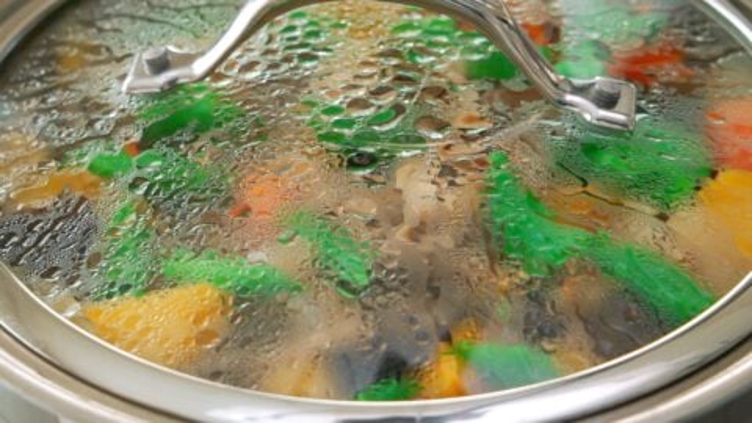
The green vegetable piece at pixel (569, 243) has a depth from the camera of 18.2 in.
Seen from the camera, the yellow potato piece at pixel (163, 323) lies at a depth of 17.5 in.
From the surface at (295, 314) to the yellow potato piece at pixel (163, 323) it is 1.5 in.
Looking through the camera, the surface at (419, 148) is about 19.4 in away.
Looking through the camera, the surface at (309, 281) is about 17.8 in away.
